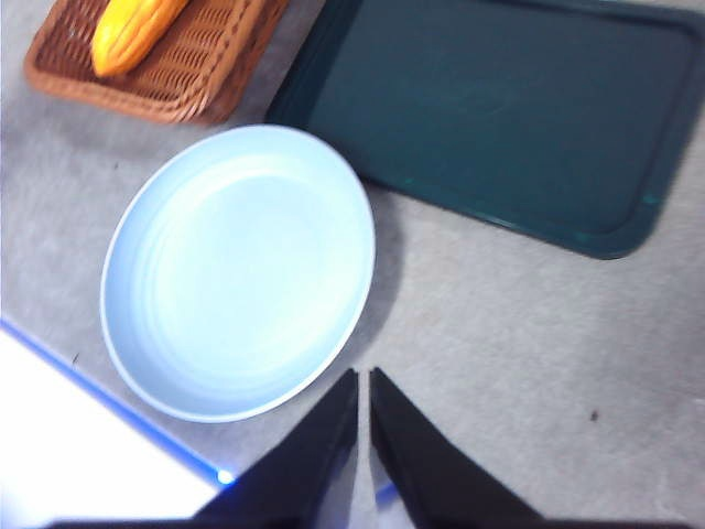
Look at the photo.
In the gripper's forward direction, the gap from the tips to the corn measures 33 centimetres.
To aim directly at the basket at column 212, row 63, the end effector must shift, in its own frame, up.
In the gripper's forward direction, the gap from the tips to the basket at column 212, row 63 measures 25 centimetres.
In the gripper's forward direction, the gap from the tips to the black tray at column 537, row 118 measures 22 centimetres.
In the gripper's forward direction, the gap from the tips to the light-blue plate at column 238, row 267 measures 22 centimetres.
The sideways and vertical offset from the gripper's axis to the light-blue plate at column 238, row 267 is 9 centimetres to the left and 6 centimetres down.
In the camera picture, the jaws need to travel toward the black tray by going up.
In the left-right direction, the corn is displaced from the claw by 18 centimetres to the left.
